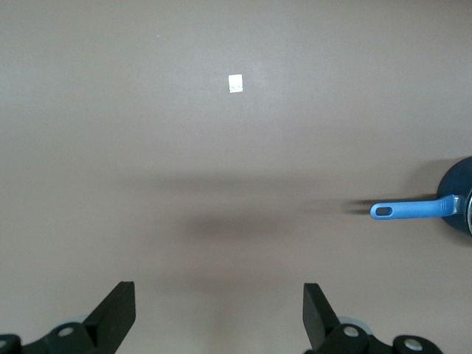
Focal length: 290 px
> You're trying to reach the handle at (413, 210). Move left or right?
right
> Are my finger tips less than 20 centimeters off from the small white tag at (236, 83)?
nope
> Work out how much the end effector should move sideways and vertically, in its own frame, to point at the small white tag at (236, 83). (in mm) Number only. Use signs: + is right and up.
[6, 206]
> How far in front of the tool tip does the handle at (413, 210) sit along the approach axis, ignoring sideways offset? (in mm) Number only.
322
